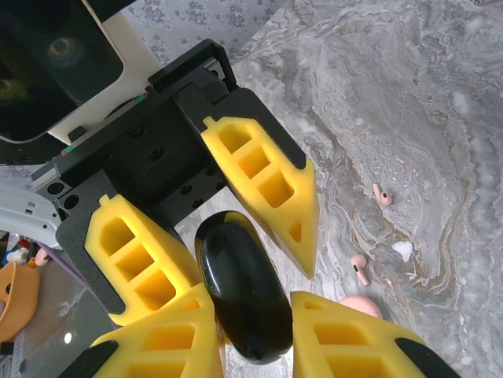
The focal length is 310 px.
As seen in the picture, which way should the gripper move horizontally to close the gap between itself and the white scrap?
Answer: right
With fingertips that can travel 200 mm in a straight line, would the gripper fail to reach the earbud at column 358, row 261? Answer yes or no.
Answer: Yes
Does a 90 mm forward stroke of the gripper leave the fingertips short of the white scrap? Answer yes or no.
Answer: Yes
